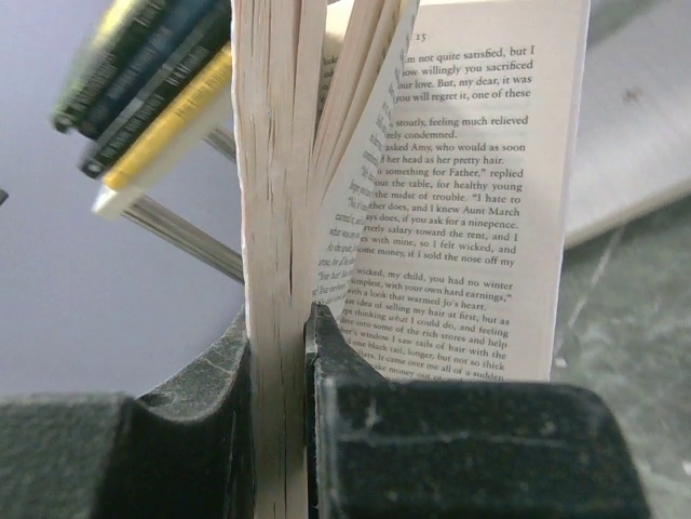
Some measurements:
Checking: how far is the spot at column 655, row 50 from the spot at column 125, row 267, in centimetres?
69.9 centimetres.
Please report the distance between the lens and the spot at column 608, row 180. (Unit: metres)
0.411 metres.
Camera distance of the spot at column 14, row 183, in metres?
0.585 metres.
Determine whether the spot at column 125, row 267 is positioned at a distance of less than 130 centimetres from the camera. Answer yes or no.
Yes.
